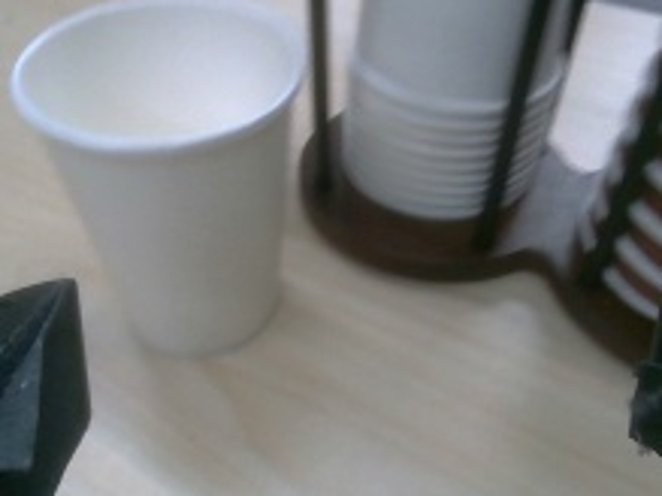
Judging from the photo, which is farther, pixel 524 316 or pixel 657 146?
pixel 524 316

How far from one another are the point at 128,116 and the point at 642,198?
0.499ft

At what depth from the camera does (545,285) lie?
0.236 meters

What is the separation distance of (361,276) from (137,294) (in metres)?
0.083

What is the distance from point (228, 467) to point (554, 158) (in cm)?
17.7

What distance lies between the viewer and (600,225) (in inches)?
8.31

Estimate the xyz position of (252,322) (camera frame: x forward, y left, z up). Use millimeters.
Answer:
(211, 26, -24)

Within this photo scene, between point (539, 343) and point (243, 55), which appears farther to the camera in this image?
point (539, 343)

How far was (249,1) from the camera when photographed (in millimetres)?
401

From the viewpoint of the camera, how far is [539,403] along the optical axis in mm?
202

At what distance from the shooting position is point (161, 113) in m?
0.202

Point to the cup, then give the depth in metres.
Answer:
(167, 158), 0.145 metres

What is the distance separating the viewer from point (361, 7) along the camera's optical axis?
0.217 metres

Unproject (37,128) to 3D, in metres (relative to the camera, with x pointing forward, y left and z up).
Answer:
(0.152, 0.069, 0.028)

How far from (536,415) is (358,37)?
13.5 cm

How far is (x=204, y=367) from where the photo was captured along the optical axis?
0.687ft

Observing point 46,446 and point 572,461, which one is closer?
point 46,446

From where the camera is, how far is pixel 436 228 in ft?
0.787
